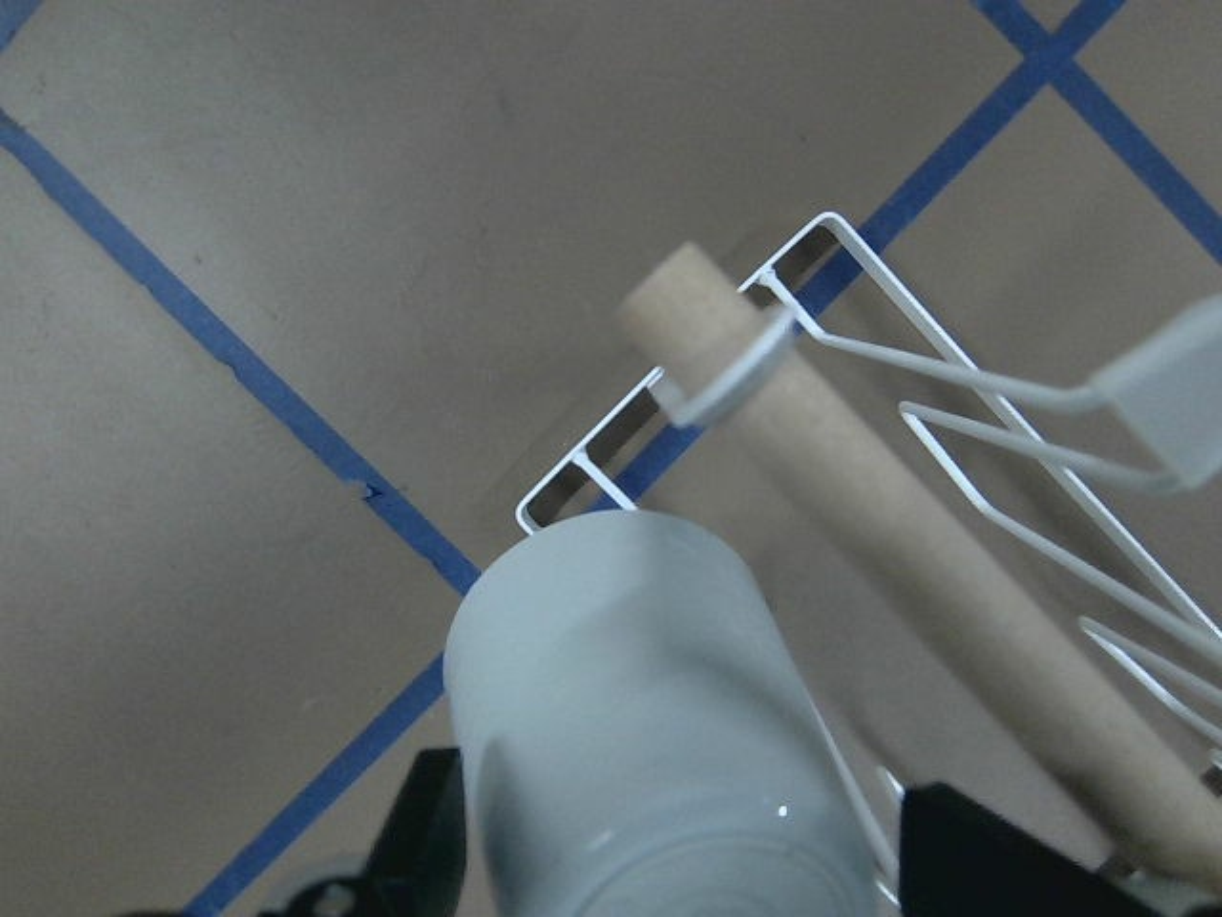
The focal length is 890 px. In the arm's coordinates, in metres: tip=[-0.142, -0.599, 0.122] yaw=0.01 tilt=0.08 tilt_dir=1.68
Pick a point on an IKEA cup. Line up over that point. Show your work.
IKEA cup: pixel (629, 669)
Going straight down, the gripper lands at: (680, 778)
Error right in the image ≈ -0.009 m
Error up in the image ≈ 0.023 m
Image right, in the arm's axes = (cos(yaw), sin(yaw)) = (cos(0.01), sin(0.01)) = (1.000, 0.010)
Image up, in the arm's axes = (-sin(yaw), cos(yaw)) = (-0.010, 1.000)
Move = error right · image right + error up · image up = -0.009 · (1.000, 0.010) + 0.023 · (-0.010, 1.000) = (-0.009, 0.023) m
New position = tip + move = (-0.142, -0.599) + (-0.009, 0.023) = (-0.151, -0.576) m
Distance to move = √((-0.009)² + 0.023²) = 0.025 m
Already lined up (within 0.02 m)? 0.025 ≥ 0.02, so no
